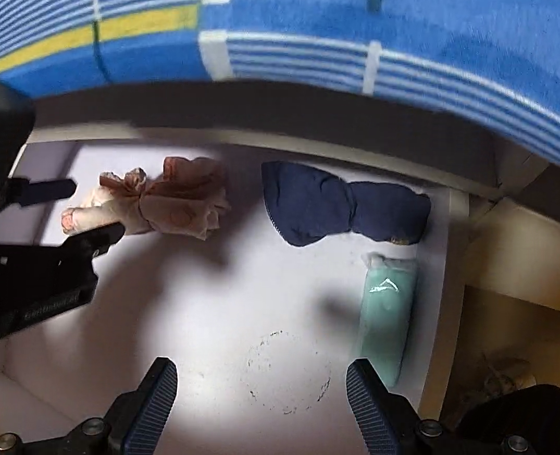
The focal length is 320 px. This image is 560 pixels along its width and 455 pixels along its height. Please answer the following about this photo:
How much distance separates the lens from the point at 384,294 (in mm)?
224

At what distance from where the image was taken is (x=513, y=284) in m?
0.276

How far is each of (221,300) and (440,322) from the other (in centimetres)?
17.2

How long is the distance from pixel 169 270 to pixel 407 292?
0.661ft

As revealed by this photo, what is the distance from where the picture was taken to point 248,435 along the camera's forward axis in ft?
0.709

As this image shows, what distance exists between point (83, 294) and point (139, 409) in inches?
3.81

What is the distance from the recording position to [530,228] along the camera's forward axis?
0.189 meters

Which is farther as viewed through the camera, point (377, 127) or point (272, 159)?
point (272, 159)

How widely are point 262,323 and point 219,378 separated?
5.8cm

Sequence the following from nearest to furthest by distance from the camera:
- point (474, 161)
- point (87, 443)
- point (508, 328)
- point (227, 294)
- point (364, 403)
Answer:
1. point (87, 443)
2. point (364, 403)
3. point (474, 161)
4. point (227, 294)
5. point (508, 328)

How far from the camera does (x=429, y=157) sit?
189 mm

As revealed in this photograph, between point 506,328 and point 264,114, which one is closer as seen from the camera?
point 264,114

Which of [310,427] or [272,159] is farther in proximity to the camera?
[272,159]

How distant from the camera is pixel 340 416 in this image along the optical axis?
21.7cm

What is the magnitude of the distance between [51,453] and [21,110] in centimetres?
10.4

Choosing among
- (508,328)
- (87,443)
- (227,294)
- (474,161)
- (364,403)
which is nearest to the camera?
(87,443)

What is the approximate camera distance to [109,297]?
0.877 ft

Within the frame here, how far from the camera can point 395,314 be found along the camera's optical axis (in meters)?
0.218

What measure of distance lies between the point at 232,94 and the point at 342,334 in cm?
20.2

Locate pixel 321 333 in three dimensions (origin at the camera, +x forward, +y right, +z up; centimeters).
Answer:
(24.2, 3.3, -8.3)

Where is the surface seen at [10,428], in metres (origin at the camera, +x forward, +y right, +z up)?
(0.157, -0.232, -0.161)

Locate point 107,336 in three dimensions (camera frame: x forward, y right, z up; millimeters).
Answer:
(254, -161, -98)

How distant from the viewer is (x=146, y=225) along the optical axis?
26.3cm
